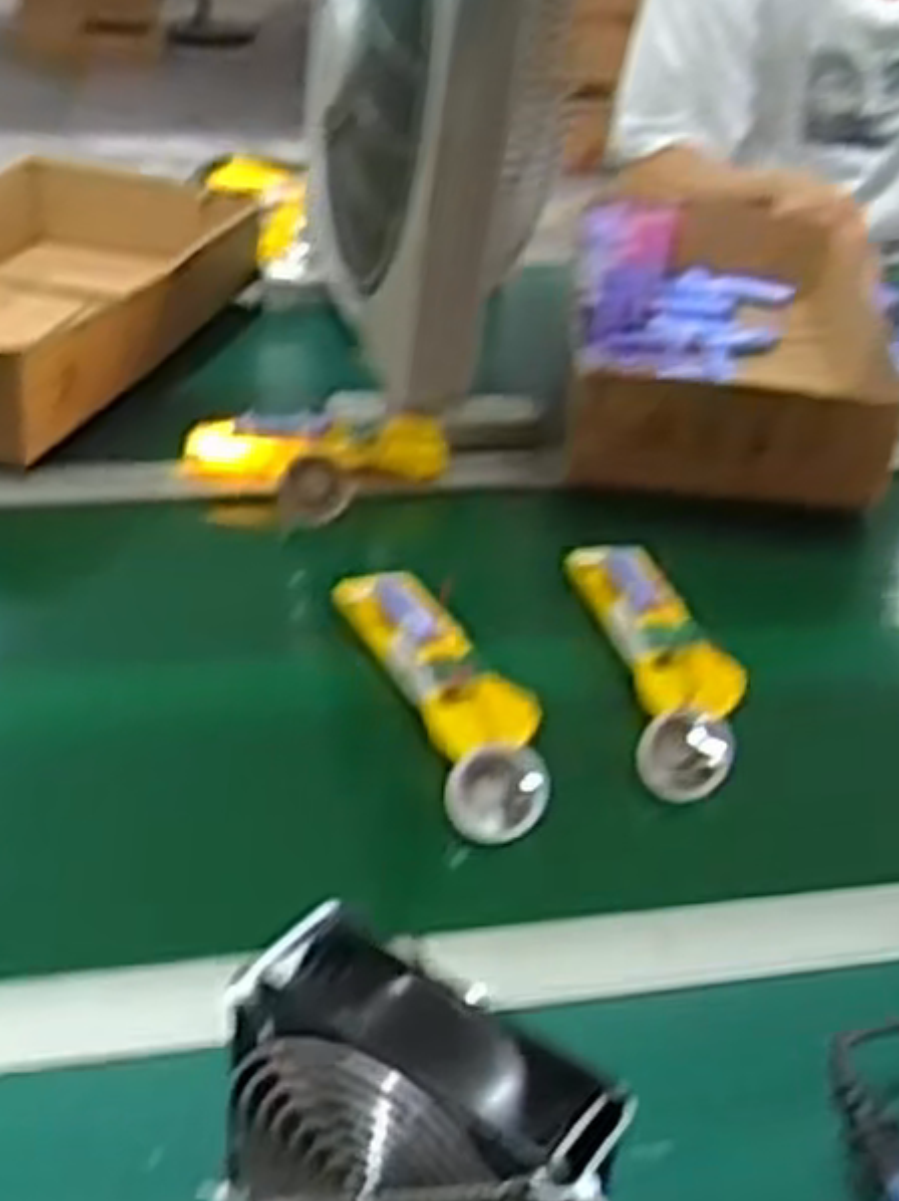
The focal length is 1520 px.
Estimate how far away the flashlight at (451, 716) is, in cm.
79.7
